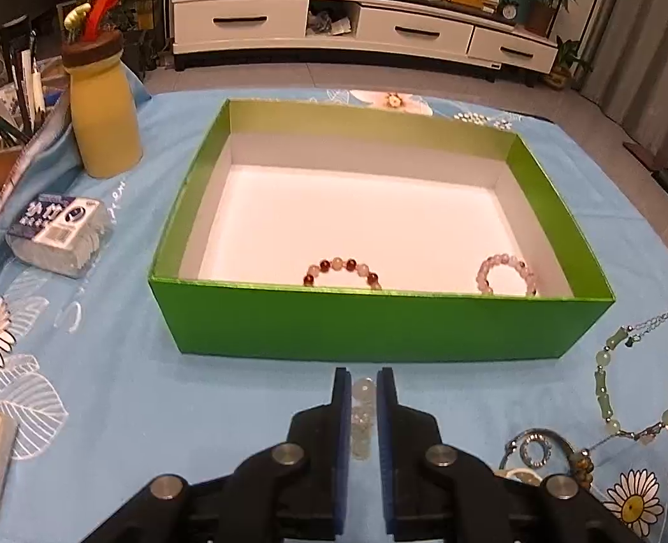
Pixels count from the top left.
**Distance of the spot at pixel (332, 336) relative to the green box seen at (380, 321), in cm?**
2.9 centimeters

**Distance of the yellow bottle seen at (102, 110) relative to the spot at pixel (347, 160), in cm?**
24.1 centimeters

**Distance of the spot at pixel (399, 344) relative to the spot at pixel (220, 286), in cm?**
10.9 centimeters

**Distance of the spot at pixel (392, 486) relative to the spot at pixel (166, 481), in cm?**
4.8 centimeters

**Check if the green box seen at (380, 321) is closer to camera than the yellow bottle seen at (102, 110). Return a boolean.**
true

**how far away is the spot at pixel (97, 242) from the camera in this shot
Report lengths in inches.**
10.9 inches

